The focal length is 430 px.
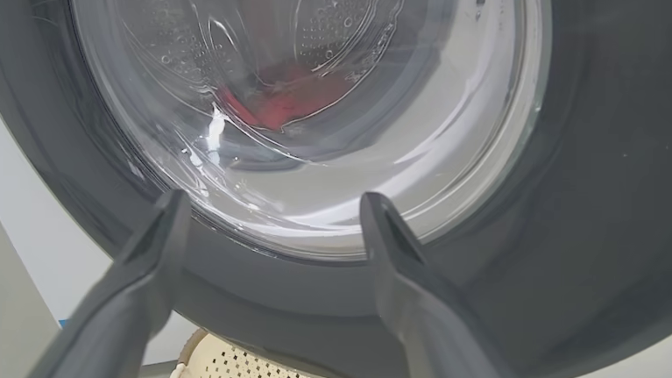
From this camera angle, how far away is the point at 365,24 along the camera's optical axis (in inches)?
14.83

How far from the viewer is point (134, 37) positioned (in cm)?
31.7

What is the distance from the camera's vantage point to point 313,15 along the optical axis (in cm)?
36.4

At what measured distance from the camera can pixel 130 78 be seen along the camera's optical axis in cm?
32.5

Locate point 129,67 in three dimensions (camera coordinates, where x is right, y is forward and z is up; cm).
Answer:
(-16.7, 32.3, 9.7)

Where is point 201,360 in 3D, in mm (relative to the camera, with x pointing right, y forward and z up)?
(-133, 438, -169)

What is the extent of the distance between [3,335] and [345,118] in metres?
0.570

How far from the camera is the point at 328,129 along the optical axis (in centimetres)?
41.3

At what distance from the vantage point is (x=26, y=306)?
2.014ft

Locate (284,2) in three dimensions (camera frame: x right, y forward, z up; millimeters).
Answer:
(-44, 352, 160)

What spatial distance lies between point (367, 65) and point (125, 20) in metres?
0.214

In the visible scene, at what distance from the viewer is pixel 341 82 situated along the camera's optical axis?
1.324ft

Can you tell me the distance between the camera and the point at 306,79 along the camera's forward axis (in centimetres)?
39.7

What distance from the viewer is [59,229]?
0.377 meters
